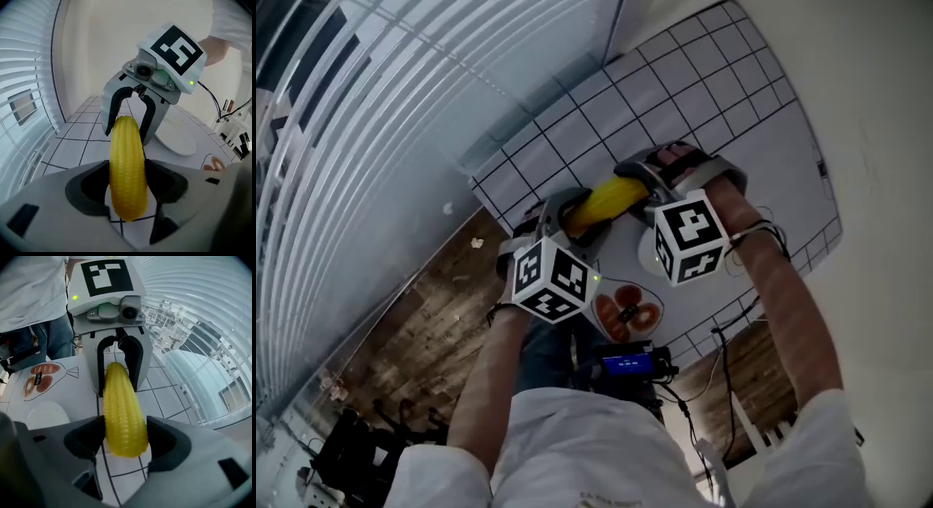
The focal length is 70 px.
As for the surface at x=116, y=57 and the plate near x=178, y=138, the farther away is the surface at x=116, y=57.
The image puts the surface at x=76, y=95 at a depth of 258mm.
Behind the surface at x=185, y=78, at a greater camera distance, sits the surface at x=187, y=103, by 475mm.
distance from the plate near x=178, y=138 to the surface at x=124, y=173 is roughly 183mm
